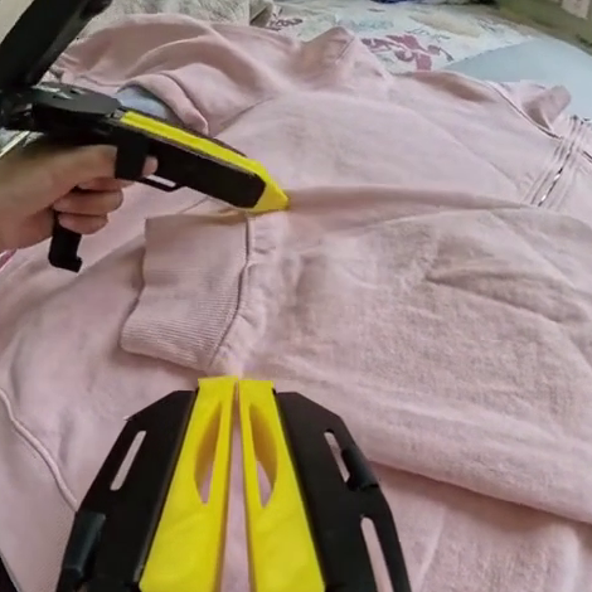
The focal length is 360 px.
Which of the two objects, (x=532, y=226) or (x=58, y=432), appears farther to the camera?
(x=532, y=226)

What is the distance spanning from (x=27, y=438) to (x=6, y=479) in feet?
0.178

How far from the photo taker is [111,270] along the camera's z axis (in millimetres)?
396

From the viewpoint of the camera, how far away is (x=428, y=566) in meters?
0.208

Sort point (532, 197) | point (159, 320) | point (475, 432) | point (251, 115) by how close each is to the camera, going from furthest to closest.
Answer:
point (251, 115), point (532, 197), point (159, 320), point (475, 432)

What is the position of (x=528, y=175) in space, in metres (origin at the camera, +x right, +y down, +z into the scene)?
(0.342, -0.193, 0.472)

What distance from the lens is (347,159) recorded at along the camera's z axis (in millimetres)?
500

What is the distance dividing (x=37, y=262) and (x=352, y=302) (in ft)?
1.430

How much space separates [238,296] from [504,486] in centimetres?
28.7

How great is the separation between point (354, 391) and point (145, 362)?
0.654 ft

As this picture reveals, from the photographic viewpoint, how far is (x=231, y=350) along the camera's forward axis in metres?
0.312

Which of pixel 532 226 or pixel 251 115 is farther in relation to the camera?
pixel 251 115

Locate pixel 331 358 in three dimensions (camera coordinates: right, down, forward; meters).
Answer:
(0.032, 0.053, 0.308)

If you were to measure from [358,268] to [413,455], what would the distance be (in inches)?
7.43

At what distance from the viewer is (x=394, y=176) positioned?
471mm

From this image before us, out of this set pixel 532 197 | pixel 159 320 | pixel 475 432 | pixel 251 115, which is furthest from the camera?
pixel 251 115

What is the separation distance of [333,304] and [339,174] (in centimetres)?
22.3

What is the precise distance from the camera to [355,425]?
0.874ft

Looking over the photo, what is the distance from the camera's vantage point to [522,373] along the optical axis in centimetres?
28.7

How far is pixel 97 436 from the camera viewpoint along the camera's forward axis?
0.910ft

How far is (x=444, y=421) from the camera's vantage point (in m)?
0.264

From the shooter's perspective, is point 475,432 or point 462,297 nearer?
point 475,432

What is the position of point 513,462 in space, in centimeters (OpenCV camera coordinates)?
(17.8, 11.8, 23.6)
